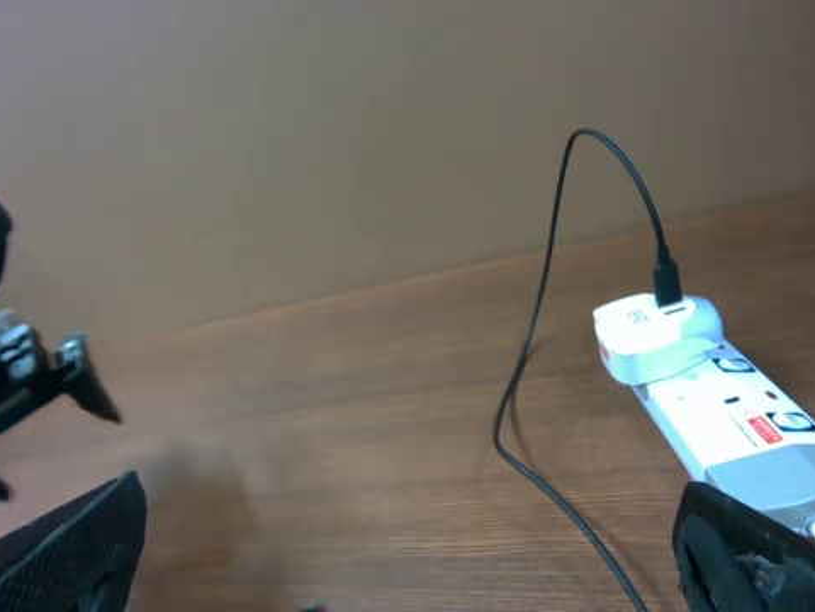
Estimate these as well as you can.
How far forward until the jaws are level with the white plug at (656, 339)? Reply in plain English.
209 mm from the fingertips.
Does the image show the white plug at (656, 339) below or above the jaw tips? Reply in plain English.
In the image, the white plug at (656, 339) is above the jaw tips.
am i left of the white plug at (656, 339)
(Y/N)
Y
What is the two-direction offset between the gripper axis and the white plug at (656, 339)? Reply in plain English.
Move the gripper 140 mm right and 79 mm down.
